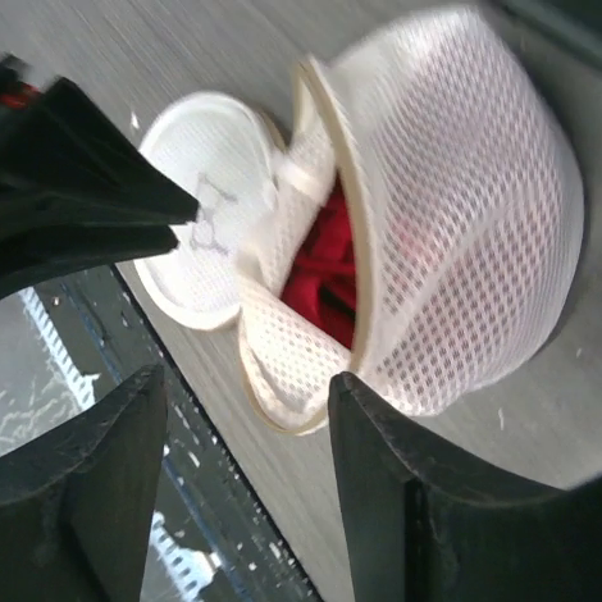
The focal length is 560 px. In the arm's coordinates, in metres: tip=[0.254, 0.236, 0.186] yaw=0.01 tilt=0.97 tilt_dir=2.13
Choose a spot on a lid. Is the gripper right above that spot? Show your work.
Lid: at (213, 141)
Going straight down, the gripper lands at: (361, 350)
Offset right in the image: about -0.165 m
Offset up in the image: about 0.114 m
Image right, in the arm's axes = (cos(yaw), sin(yaw)) = (cos(0.01), sin(0.01)) = (1.000, 0.010)
Image up, in the arm's axes = (-sin(yaw), cos(yaw)) = (-0.010, 1.000)
Move = offset right * image right + offset up * image up = -0.165 * (1.000, 0.010) + 0.114 * (-0.010, 1.000) = (-0.166, 0.112) m
New position = tip + move = (0.254, 0.236) + (-0.166, 0.112) = (0.088, 0.348) m
Length of the move = sqrt((-0.166)^2 + 0.112^2) = 0.200 m
Lined up (within 0.02 m)? 0.200 >= 0.02, so no
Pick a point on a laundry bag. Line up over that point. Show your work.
Laundry bag: at (424, 121)
Going straight down, the gripper lands at: (361, 350)
Offset right in the image: about 0.012 m
Offset up in the image: about 0.085 m
Image right, in the arm's axes = (cos(yaw), sin(yaw)) = (cos(0.01), sin(0.01)) = (1.000, 0.010)
Image up, in the arm's axes = (-sin(yaw), cos(yaw)) = (-0.010, 1.000)
Move = offset right * image right + offset up * image up = 0.012 * (1.000, 0.010) + 0.085 * (-0.010, 1.000) = (0.011, 0.085) m
New position = tip + move = (0.254, 0.236) + (0.011, 0.085) = (0.265, 0.321) m
Length of the move = sqrt(0.011^2 + 0.085^2) = 0.086 m
Lined up before the move (within 0.02 m)? 0.086 >= 0.02, so no
